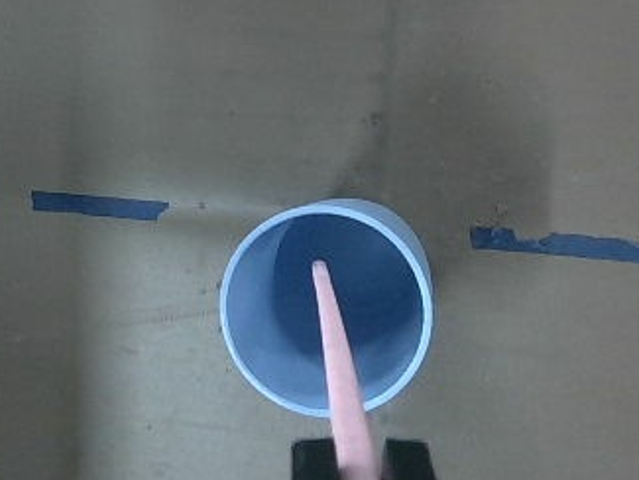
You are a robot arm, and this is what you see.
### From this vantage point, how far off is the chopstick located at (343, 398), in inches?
7.2 in.

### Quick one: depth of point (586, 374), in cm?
42.4 cm.

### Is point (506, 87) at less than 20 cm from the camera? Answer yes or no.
No.

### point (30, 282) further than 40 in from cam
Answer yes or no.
No.

